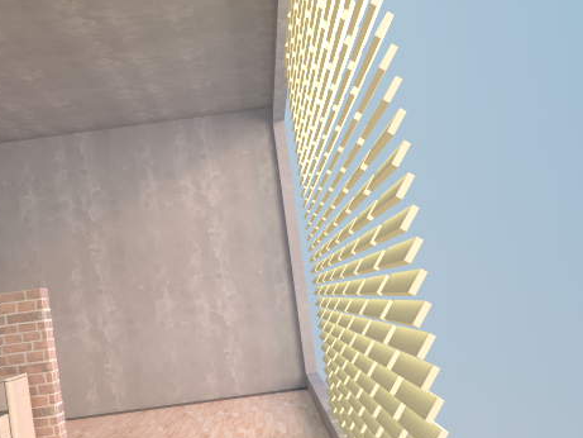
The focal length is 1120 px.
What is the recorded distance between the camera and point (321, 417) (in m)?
7.22

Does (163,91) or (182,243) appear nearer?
(163,91)

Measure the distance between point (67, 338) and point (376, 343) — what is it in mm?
6743

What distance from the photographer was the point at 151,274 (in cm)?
974

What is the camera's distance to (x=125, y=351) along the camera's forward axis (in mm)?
9685

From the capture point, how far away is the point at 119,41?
675 cm

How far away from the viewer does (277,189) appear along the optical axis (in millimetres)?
9816

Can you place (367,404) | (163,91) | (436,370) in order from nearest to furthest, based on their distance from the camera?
(436,370)
(367,404)
(163,91)

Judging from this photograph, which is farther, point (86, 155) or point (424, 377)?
point (86, 155)

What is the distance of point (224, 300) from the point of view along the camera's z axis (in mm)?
9738

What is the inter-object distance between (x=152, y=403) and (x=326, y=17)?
6.76 meters

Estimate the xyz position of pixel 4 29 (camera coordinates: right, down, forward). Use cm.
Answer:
(-156, -102, 614)

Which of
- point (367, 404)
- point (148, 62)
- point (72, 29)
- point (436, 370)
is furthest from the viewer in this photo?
point (148, 62)

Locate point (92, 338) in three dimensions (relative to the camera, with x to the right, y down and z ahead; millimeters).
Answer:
(-1731, 1040, 9690)

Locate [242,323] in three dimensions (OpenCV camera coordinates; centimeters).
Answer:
(-43, 91, 973)

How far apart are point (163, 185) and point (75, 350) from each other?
5.34 feet

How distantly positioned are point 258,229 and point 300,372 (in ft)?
4.26

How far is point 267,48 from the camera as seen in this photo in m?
7.51

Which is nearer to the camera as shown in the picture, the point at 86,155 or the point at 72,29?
the point at 72,29

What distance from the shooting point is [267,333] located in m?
9.73

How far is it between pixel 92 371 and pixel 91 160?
184 cm

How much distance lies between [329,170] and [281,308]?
227 inches

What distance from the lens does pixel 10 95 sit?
7.86 meters
